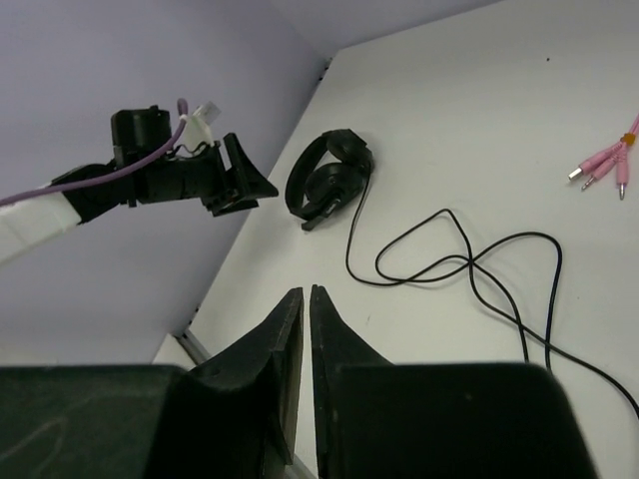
the black padded over-ear headphones @ <331, 185> offset from gripper (L/R): 0.9 inches right.
jaw tips to the black padded over-ear headphones @ <331, 185> forward along the gripper's pointing direction: 14.0 inches.
